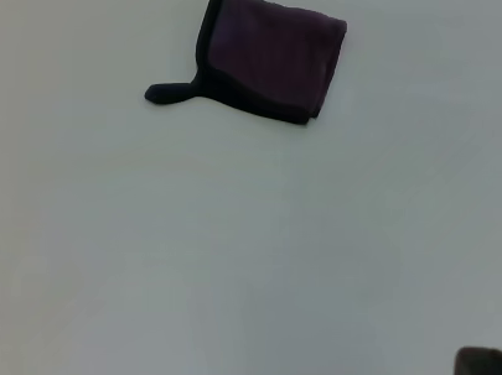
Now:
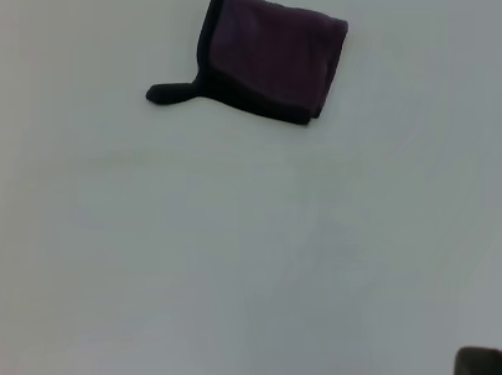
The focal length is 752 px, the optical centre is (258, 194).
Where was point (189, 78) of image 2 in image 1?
[187, 78]
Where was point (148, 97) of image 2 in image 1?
[146, 97]
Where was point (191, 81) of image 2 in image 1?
[190, 80]
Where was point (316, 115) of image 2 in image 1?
[315, 115]
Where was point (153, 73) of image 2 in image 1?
[150, 74]
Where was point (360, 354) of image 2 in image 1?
[358, 355]
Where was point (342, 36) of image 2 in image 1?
[341, 36]
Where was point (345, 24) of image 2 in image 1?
[344, 24]
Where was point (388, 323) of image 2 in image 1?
[387, 324]
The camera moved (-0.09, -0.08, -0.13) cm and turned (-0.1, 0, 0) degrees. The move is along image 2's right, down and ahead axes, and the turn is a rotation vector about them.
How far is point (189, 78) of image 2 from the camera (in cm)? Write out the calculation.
In image 1: (187, 78)
Lens distortion: small
Without the rotation = (187, 78) rotated by (0.1, 0, 0) degrees = (187, 77)
Shift in x = 187 - 189 = -2 px, too small to triangulate
Depth ≈ 61.5 cm
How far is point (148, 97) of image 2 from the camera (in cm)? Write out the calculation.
In image 1: (146, 97)
Lens distortion: small
Without the rotation = (146, 97) rotated by (0.1, 0, 0) degrees = (146, 96)
Shift in x = 146 - 148 = -2 px, too small to triangulate
Depth ≈ 60.1 cm
